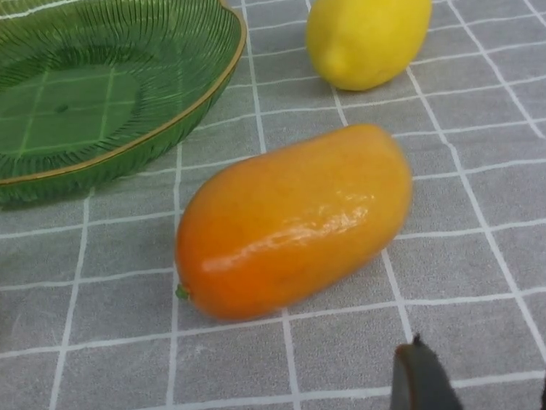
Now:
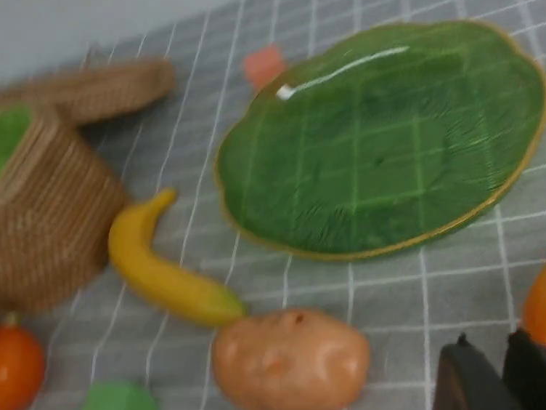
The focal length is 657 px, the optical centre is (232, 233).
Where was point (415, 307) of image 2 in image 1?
[68, 260]
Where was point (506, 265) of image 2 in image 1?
[178, 212]
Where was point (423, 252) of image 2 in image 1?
[89, 199]
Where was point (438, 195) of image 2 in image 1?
[120, 144]
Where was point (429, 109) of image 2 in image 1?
[127, 64]
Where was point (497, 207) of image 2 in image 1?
[179, 153]
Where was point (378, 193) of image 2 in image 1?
[52, 141]
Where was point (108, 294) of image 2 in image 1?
out of view
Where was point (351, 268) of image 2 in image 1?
out of view
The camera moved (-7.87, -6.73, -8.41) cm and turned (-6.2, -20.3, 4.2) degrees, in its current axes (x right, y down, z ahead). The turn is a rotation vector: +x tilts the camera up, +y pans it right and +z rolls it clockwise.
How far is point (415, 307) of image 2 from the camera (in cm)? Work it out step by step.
Match in image 1: (68, 260)
Lens distortion: small
Without the rotation = (68, 260) rotated by (6.2, 20.3, -4.2) degrees = (304, 192)
Shift in y = 192 − 307 = -115 px
Pixels from centre = 192 − 233 = -41 px
Depth = (focal length × move down − pixels from centre × move ahead) / shift = (657 × (-6.73) − (-41) × (-8.41)) / (-115) = (-4421.61 − 344.81) / (-115) = -4766.42 / (-115) = 41.4 cm
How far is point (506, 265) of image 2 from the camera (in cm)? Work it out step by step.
Match in image 1: (178, 212)
Lens distortion: small
Without the rotation = (178, 212) rotated by (6.2, 20.3, -4.2) degrees = (412, 133)
Shift in y = 133 − 265 = -132 px
Pixels from centre = 133 − 233 = -100 px
Depth = (focal length × move down − pixels from centre × move ahead) / shift = (657 × (-6.73) − (-100) × (-8.41)) / (-132) = (-4421.61 − 841) / (-132) = -5262.61 / (-132) = 39.9 cm
